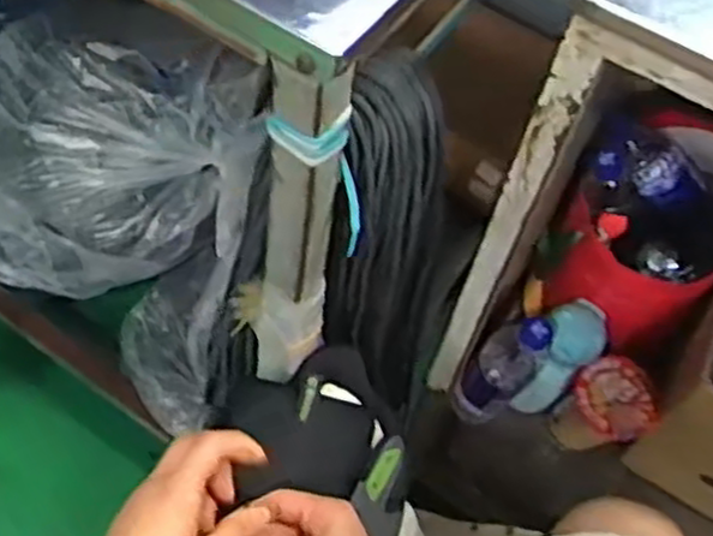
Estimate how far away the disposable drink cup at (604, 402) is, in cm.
104.7
